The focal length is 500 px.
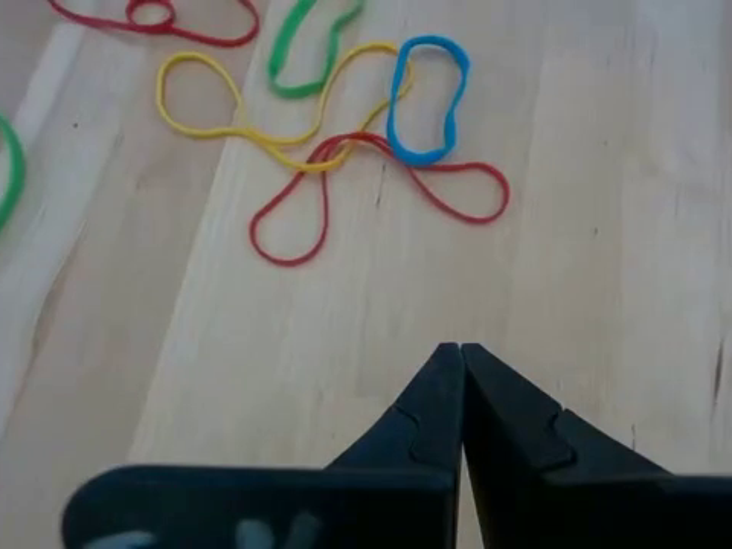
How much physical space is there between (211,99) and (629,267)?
0.207 m

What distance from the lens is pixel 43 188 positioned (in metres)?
0.220

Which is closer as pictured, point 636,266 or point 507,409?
point 507,409

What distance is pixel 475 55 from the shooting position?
0.244 meters

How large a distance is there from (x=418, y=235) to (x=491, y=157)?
5.3 cm

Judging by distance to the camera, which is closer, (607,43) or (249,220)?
(249,220)

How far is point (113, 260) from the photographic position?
21.2cm

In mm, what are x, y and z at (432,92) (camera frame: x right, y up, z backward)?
(32, 88, -237)

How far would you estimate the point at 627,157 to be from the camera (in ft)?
0.759

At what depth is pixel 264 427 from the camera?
19.7cm

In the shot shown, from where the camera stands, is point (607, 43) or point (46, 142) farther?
point (607, 43)

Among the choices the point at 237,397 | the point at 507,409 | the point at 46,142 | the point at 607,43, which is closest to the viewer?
the point at 507,409

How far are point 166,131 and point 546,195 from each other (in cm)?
17.6

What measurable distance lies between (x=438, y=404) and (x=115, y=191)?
197 millimetres

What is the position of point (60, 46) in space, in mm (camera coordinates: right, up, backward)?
(-141, 106, -238)

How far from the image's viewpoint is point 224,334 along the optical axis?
0.206 meters

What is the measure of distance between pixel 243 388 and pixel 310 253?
61mm

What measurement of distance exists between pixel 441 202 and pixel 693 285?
0.122 meters

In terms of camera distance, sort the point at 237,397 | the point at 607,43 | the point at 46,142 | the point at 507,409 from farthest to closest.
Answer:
the point at 607,43 → the point at 46,142 → the point at 237,397 → the point at 507,409

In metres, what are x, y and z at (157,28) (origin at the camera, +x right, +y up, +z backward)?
(-0.098, 0.117, -0.240)

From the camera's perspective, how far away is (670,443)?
197 mm

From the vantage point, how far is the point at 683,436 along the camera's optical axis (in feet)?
0.650

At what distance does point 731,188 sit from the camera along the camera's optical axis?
22.9cm
